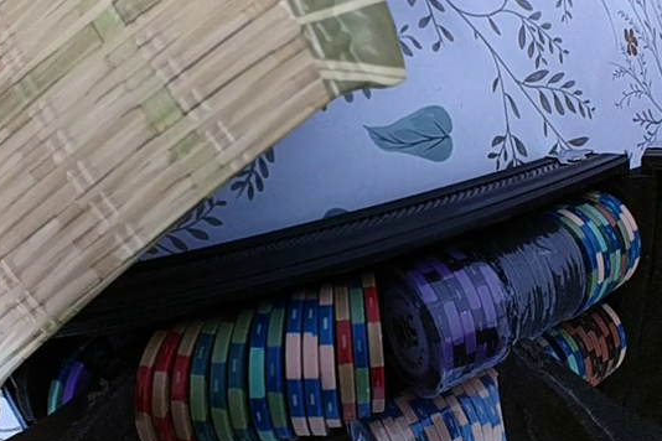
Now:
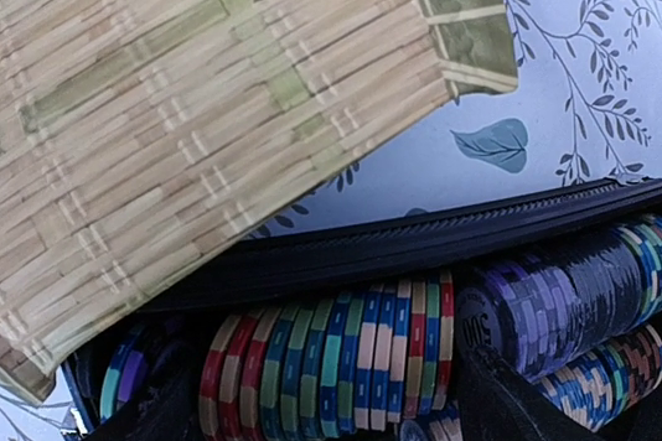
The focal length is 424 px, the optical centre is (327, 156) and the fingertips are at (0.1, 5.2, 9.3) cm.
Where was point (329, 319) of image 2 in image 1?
[249, 331]
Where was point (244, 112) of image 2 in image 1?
[123, 137]
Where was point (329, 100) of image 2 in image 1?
[202, 117]
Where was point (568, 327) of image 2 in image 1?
[498, 325]
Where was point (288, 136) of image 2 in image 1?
[166, 157]
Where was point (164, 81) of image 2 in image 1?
[50, 115]
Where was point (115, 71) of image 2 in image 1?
[8, 110]
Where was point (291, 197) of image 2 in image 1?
[176, 217]
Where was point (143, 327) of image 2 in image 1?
[87, 342]
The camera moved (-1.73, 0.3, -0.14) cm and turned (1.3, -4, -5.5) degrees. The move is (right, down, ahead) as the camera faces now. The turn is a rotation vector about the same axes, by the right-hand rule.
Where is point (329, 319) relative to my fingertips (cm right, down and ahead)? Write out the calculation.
In image 1: (249, 331)
Lens distortion: too large to triangulate
Depth by eye: about 8.8 cm
Right of the camera: about 0.0 cm
Down from the camera: about 3.6 cm
Offset = (right, down, depth) - fingertips = (0.0, 3.6, 8.8) - (0.1, 5.2, 9.3) = (-0.1, -1.6, -0.5) cm
Would the fingertips close on that exact spot? maybe
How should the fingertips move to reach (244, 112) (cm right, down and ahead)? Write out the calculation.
In image 1: (123, 137)
Lens distortion: too large to triangulate
Depth by eye: about 7.7 cm
Right of the camera = (x - centre x) * depth / focal length = (244 - 327) * 7.7 / 424 = -1.5 cm
Down from the camera = (y - centre y) * depth / focal length = (112 - 156) * 7.7 / 424 = -0.8 cm
Offset = (right, down, depth) - fingertips = (-1.5, -0.8, 7.7) - (0.1, 5.2, 9.3) = (-1.6, -6.0, -1.6) cm
Would the fingertips close on that exact spot? no
